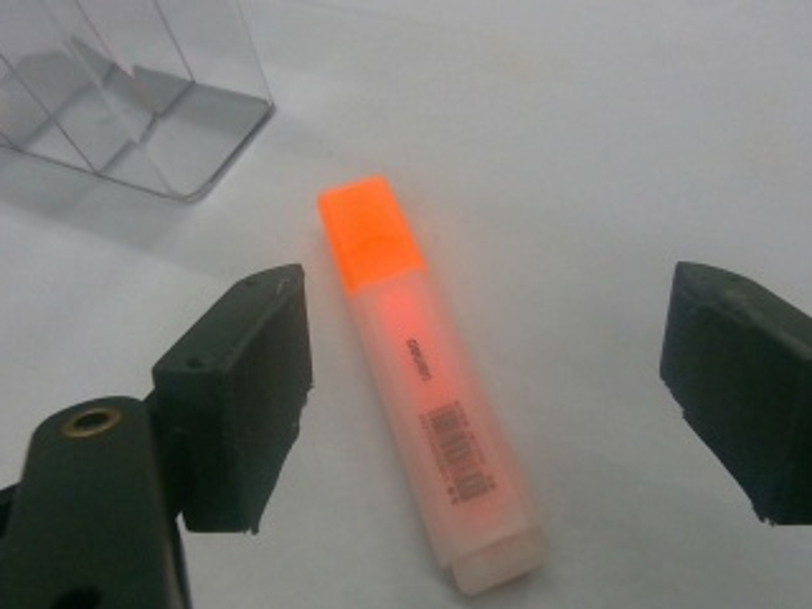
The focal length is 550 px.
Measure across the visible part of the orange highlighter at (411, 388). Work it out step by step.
True size: about 2.3 cm
Edges: (381, 399), (467, 369)
Size in pixels = sqrt((467 - 381)^2 + (399 - 369)^2) = 91 px
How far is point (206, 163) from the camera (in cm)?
20.3
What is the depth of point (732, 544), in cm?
13.0
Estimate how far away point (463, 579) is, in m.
0.120
